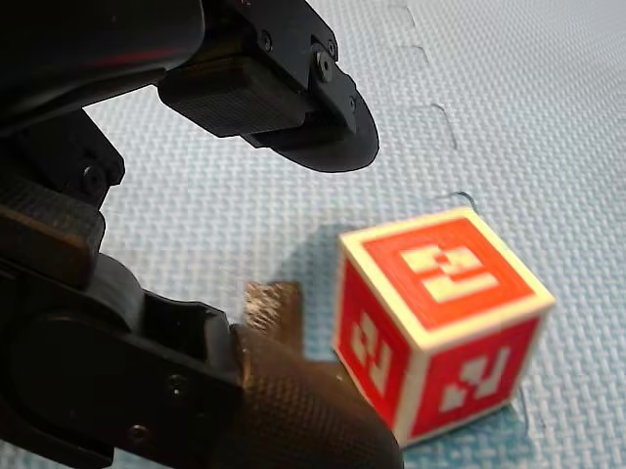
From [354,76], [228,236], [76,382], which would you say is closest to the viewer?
[76,382]

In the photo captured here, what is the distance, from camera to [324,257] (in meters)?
0.182

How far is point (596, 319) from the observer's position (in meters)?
0.159

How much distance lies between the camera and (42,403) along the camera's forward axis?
7.9 centimetres

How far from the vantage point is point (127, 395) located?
8.0 centimetres

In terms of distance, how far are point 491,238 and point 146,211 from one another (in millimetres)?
109

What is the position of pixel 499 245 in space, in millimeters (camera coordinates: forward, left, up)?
(131, -48, 4)

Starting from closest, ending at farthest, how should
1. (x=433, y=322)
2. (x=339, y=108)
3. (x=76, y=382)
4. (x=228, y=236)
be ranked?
(x=76, y=382), (x=433, y=322), (x=339, y=108), (x=228, y=236)

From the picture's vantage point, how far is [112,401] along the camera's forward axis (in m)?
0.080

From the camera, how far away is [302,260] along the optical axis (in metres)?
0.181

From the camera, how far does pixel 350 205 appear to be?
7.79 inches

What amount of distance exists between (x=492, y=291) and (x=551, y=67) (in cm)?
19.9

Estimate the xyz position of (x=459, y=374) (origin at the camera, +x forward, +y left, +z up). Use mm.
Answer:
(122, -37, -21)

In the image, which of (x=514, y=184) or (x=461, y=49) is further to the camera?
(x=461, y=49)

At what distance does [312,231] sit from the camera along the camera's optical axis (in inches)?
7.48

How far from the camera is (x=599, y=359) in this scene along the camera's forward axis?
0.149 m

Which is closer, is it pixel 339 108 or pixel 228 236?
pixel 339 108

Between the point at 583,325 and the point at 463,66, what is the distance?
5.93 inches

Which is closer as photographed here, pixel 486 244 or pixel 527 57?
pixel 486 244

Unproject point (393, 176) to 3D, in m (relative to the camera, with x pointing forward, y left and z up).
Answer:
(0.209, -0.040, 0.029)

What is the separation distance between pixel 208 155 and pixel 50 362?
154mm

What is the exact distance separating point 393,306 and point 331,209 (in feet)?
0.268
